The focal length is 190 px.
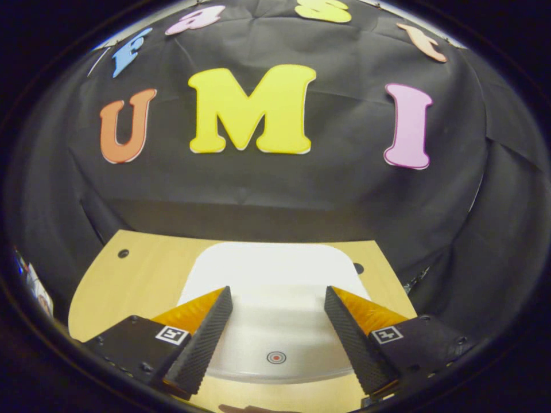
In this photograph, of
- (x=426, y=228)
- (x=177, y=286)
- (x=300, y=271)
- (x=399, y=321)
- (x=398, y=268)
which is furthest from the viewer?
(x=398, y=268)

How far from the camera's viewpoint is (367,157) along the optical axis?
17.95 inches

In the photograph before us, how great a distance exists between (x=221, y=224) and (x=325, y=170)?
398 mm

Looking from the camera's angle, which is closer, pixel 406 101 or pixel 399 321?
pixel 399 321

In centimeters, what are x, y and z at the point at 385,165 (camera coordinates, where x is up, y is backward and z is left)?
(14.0, -45.6, -32.0)

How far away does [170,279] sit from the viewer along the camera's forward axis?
1.563ft

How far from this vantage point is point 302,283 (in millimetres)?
191

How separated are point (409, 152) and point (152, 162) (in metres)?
0.801

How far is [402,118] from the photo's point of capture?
1.198 feet

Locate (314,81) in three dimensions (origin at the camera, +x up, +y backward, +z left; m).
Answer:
(0.376, -0.367, -0.097)

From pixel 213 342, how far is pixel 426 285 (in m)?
1.089

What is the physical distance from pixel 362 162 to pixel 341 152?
7.0cm

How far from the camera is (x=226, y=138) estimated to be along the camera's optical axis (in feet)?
1.553

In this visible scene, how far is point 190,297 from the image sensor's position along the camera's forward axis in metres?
0.158

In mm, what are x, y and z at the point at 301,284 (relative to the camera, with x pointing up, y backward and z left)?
(-100, -189, -29)

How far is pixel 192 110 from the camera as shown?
1.384ft

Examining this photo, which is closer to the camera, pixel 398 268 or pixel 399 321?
pixel 399 321

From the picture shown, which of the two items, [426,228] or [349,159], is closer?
[349,159]

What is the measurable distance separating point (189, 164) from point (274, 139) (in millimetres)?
274

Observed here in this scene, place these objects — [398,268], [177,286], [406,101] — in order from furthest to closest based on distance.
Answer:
[398,268] > [177,286] > [406,101]

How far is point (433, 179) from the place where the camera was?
45.7cm

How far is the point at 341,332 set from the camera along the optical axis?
3.53 inches

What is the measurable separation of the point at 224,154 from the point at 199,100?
20.7 cm
